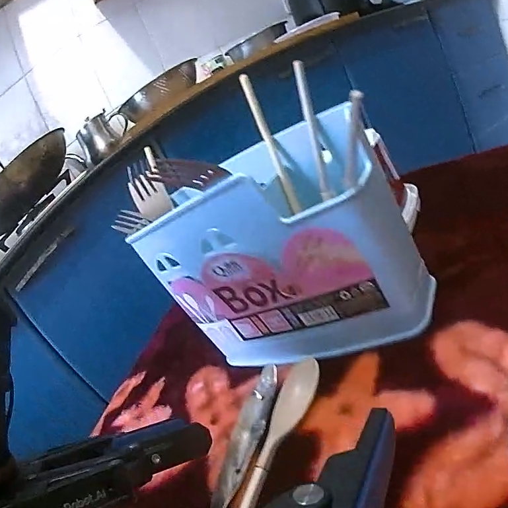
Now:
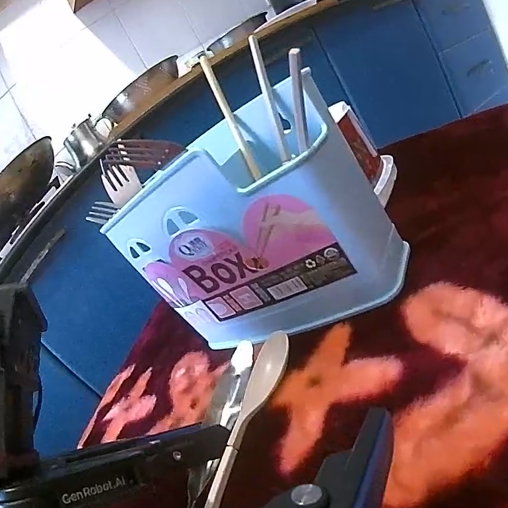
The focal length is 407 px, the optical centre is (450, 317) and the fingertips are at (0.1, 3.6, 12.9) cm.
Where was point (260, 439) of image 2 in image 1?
[290, 462]
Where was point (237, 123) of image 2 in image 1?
[276, 148]
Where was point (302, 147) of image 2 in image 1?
[348, 184]
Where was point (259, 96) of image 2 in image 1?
[301, 124]
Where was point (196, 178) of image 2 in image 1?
[238, 203]
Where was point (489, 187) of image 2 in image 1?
out of view
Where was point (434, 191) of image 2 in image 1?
[459, 227]
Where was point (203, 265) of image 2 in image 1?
[235, 287]
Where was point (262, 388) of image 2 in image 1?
[291, 412]
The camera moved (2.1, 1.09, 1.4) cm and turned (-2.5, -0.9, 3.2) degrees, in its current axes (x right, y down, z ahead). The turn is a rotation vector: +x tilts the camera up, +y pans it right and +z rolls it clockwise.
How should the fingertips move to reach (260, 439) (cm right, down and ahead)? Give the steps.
Match in image 1: (290, 462)
Lens distortion: too large to triangulate
Depth ~ 19.8 cm
Right of the camera ~ -10.4 cm
Down from the camera ~ 6.7 cm
Offset = (right, down, depth) - fingertips = (-10.4, 6.7, 19.8) - (0.1, 3.6, 12.9) = (-10.5, 3.1, 6.9) cm
Between the fingers? no
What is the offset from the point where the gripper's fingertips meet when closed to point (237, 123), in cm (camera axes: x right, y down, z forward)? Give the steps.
Match in image 1: (276, 148)
Lens distortion: too large to triangulate
Depth ~ 21.2 cm
Right of the camera ~ -13.6 cm
Down from the camera ~ -12.4 cm
Offset = (right, down, depth) - fingertips = (-13.6, -12.4, 21.2) - (0.1, 3.6, 12.9) = (-13.7, -16.0, 8.3) cm
Between the fingers? no
